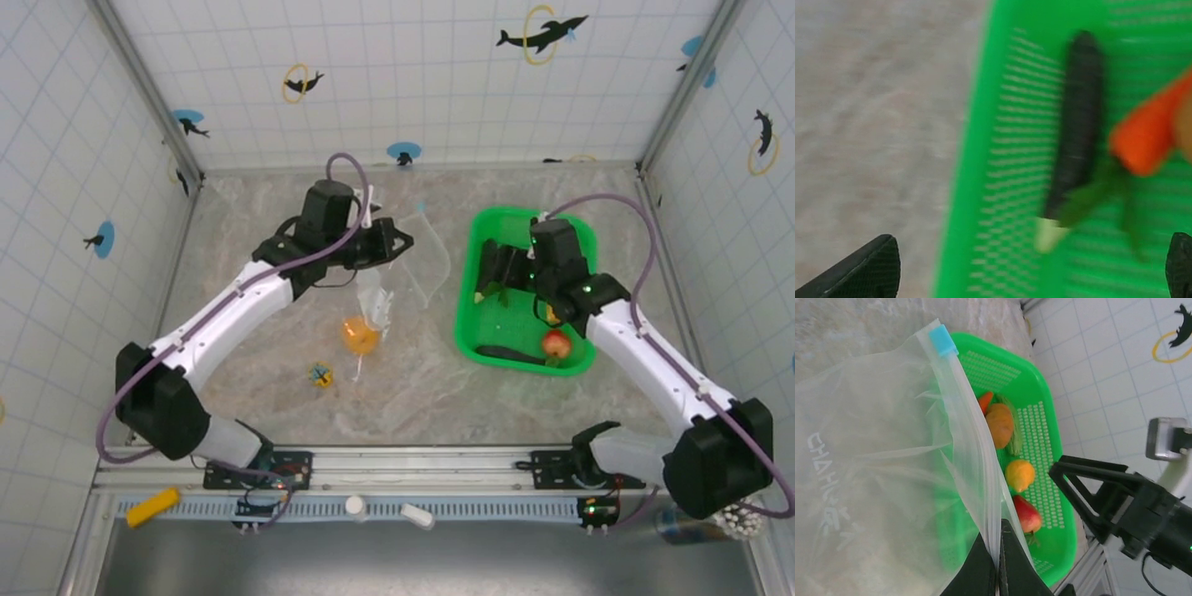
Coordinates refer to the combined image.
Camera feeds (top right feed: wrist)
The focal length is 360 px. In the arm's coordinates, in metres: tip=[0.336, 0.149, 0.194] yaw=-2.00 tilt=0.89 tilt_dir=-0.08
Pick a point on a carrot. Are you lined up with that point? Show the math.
Carrot: pixel (1168, 118)
Spot straight below the gripper: (1131, 257)
Error right in the picture ≈ 0.037 m
Error up in the picture ≈ 0.084 m
Picture right, in the arm's axes = (cos(yaw), sin(yaw)) = (cos(-2.00), sin(-2.00)) = (-0.416, -0.909)
Picture up, in the arm's axes = (-sin(yaw), cos(yaw)) = (0.909, -0.416)
Move = error right × picture right + error up × picture up = 0.037 × (-0.416, -0.909) + 0.084 × (0.909, -0.416) = (0.061, -0.069) m
Goal = tip + move = (0.336, 0.149) + (0.061, -0.069) = (0.397, 0.080) m
Distance to move = √(0.061² + (-0.069)²) = 0.092 m
Lined up (within 0.02 m)? 0.092 ≥ 0.02, so no
